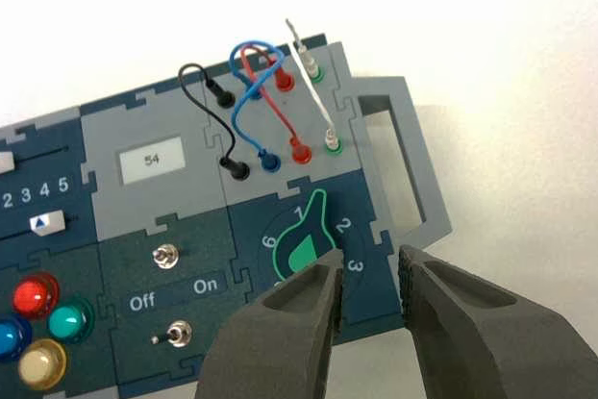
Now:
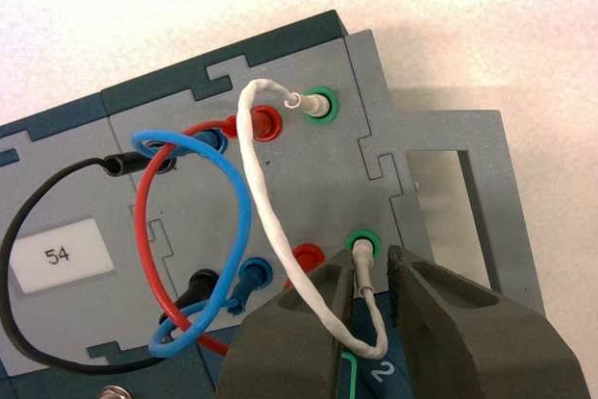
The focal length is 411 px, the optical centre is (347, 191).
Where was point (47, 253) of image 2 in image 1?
[146, 158]
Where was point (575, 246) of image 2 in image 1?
[481, 205]
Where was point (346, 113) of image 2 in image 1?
[327, 77]
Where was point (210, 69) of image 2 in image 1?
[259, 58]
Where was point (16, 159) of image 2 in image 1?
[144, 103]
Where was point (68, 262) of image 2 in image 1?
[157, 164]
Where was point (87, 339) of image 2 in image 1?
[157, 213]
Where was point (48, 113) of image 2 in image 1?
[168, 80]
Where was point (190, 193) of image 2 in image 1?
[239, 120]
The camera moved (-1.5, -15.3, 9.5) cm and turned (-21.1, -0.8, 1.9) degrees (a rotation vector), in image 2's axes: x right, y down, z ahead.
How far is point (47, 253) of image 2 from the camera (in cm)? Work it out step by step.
Match in image 1: (146, 158)
Lens distortion: small
With the camera's turn undone = (146, 158) rotated by (21.1, 0.8, -1.9) degrees = (129, 2)
Disparity in y = 2 − 253 = -251 px
Pixels from centre = 2 − 191 = -189 px
Depth = (focal length × move down − pixels from centre × move ahead) / disparity = (411 × (-15.3) − (-189) × 9.5) / (-251) = (-6288.3 − (-1795.5)) / (-251) = -4492.8 / (-251) = 17.9 cm
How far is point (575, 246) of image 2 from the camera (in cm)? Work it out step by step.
Match in image 1: (481, 205)
Lens distortion: small
With the camera's turn undone = (481, 205) rotated by (21.1, 0.8, -1.9) degrees = (494, 43)
Disparity in y = 43 − 246 = -203 px
Pixels from centre = 43 − 191 = -148 px
Depth = (focal length × move down − pixels from centre × move ahead) / disparity = (411 × (-15.3) − (-148) × 9.5) / (-203) = (-6288.3 − (-1406)) / (-203) = -4882.3 / (-203) = 24.1 cm
